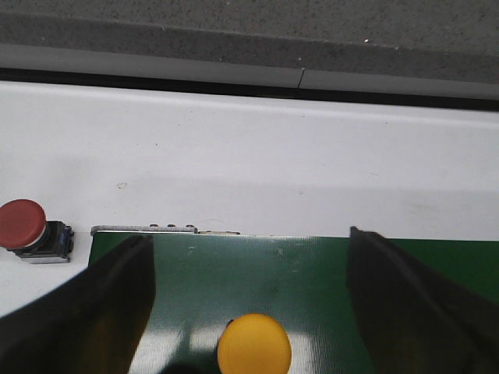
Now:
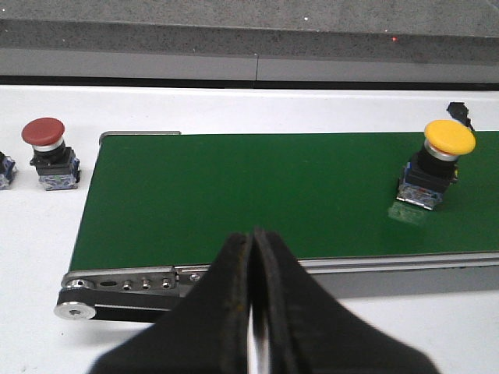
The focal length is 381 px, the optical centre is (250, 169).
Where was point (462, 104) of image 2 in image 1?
out of view
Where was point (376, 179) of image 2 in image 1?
hidden
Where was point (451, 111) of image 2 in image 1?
out of view
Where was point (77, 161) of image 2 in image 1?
[68, 230]
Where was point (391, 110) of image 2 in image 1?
[469, 147]
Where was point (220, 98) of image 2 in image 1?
[250, 116]
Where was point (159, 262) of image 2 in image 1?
out of view
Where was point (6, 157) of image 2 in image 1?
out of view
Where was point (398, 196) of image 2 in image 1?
hidden
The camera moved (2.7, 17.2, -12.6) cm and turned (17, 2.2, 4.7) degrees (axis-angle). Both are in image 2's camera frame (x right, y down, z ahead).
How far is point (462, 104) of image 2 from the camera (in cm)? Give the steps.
Same point in image 1: out of view, so can't triangulate
Depth ≈ 55.7 cm
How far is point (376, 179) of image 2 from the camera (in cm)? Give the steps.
Same point in image 1: hidden, so can't triangulate
Depth ≈ 36.7 cm
